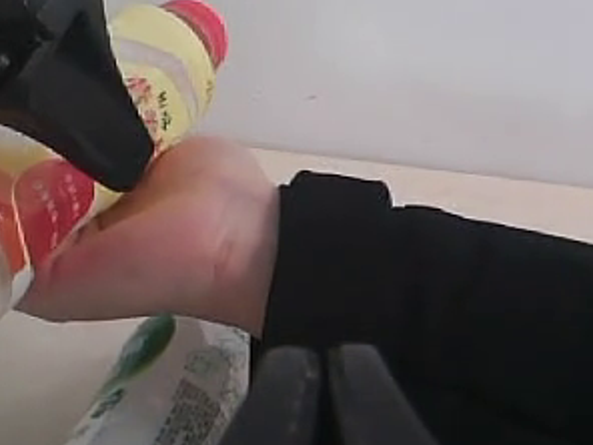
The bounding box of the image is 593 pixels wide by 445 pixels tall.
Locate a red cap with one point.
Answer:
[197,23]

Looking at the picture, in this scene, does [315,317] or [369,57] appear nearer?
[315,317]

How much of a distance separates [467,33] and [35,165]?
0.445 m

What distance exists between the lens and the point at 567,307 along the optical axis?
317 millimetres

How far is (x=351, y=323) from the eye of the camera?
12.56 inches

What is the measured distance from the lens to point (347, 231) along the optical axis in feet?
1.077

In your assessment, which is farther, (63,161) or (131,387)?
(131,387)

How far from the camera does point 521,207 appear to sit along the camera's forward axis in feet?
2.208

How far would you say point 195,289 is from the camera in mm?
320

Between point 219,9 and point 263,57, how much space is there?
47 mm

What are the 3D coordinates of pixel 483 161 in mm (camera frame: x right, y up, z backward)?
(138, 45, -721)

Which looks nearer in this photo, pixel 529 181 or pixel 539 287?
pixel 539 287

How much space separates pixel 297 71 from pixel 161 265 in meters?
0.419

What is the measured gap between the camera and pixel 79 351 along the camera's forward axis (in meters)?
0.503

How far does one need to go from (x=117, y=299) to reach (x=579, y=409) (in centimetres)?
15.0

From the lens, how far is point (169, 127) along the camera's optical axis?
0.349 m

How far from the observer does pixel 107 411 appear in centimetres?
36.2

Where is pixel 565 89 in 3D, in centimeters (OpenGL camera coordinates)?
(18.8, 9.3, -68.2)
